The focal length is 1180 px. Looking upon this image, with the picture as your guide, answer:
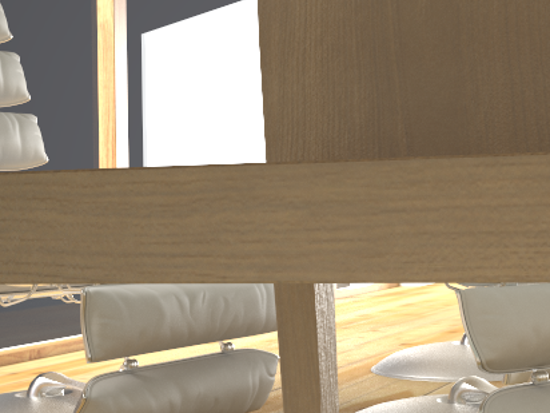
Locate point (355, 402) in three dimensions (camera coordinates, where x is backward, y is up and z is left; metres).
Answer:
(-2.62, -0.43, -0.18)

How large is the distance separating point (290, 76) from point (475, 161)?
18.4 inches

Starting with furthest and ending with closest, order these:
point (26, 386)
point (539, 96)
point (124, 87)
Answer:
1. point (124, 87)
2. point (26, 386)
3. point (539, 96)

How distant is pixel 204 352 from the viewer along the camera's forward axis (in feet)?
12.2

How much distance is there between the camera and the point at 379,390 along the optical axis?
2782 mm

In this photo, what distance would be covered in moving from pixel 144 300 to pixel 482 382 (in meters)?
0.63

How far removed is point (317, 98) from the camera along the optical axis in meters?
0.90

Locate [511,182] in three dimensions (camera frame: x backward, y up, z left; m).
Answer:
(-0.45, 0.01, -0.09)

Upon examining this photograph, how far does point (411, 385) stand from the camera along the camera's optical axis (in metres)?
2.85

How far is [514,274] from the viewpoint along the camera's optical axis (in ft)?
1.47

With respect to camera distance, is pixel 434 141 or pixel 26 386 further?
pixel 26 386

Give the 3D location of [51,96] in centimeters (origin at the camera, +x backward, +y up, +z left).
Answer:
(-383, 35, 70)

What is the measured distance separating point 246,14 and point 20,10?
155 cm

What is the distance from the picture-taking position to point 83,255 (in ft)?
1.73

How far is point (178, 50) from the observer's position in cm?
456

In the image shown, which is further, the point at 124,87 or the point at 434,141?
the point at 124,87

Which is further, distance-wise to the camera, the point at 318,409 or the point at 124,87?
the point at 124,87

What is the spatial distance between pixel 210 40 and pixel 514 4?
4.01 meters

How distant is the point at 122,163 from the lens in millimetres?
4149

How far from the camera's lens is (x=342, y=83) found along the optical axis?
89 cm

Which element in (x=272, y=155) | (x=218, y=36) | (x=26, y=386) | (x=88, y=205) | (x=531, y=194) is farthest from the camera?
(x=218, y=36)

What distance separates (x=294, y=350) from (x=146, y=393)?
4.11ft

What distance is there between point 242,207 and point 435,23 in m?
0.41
